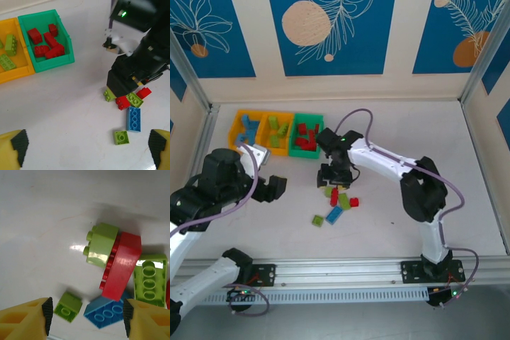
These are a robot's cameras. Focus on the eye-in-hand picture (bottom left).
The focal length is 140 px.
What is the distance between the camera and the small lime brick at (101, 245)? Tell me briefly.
Close to 11.9 centimetres.
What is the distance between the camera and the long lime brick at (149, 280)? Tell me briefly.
Close to 14.2 centimetres.
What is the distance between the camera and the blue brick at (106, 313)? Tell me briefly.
Close to 17.5 centimetres.
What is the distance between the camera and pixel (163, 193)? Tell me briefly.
Close to 11.4 centimetres.
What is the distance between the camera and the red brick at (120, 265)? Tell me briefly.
Close to 12.3 centimetres.
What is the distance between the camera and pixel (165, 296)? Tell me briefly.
Close to 14.7 centimetres.
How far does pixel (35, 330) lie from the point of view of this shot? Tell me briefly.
I'd say 6.7 centimetres.
